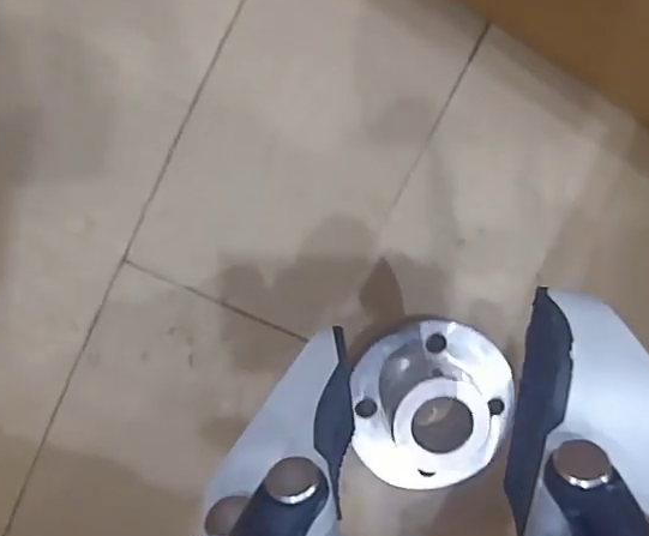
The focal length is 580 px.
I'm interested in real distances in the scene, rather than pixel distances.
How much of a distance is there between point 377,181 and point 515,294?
56 mm

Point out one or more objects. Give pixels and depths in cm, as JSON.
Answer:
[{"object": "metal flange", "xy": [434, 420], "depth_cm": 17.0}]

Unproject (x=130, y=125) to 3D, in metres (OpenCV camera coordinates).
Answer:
(-0.051, -0.037, 0.171)

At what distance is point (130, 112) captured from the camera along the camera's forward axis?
6.72 inches

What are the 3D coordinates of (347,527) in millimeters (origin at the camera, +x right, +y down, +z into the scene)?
(6, 86, 187)

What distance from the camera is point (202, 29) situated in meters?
0.169

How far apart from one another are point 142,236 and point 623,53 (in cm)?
13.9

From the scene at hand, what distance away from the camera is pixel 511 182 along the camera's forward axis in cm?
17.6

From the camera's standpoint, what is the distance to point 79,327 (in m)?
0.177

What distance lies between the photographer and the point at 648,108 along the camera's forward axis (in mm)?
163

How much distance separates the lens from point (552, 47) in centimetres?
16.1

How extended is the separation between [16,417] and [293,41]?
132 millimetres

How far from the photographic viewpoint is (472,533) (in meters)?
0.191

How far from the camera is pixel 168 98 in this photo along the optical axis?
0.560 feet

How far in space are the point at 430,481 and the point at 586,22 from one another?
13.7 cm
